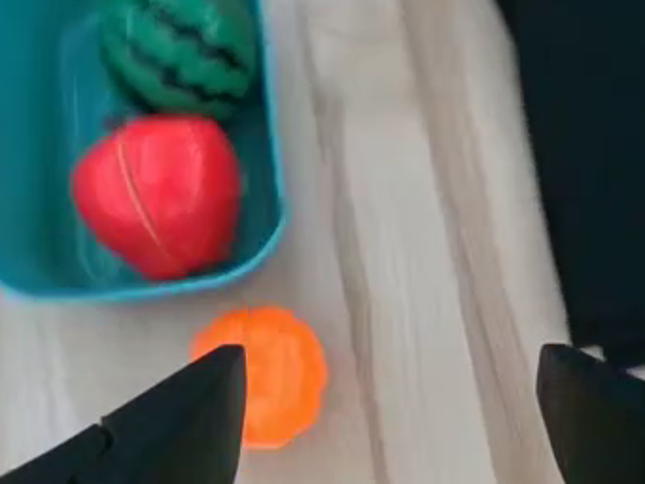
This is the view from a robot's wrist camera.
> From where this photo was taken, how far away is the spot at (182, 433)? I need it in mm.
73 mm
> What depth would a depth sensor at the camera report for the spot at (135, 131)? I need it in mm.
214 mm
> distance the spot at (135, 131) and the spot at (400, 127)
I need it in mm.
116 mm
